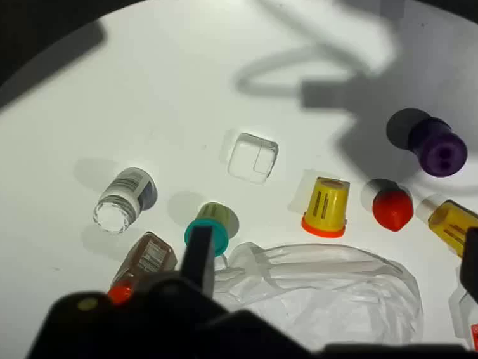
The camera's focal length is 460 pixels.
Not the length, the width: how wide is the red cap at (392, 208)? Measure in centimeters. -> about 4.3 cm
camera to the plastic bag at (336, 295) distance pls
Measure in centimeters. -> about 60.5 cm
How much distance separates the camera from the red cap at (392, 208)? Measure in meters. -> about 0.508 m
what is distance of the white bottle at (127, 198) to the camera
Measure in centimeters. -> about 49.3 cm
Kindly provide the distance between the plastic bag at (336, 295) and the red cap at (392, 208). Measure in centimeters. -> about 16.0 cm
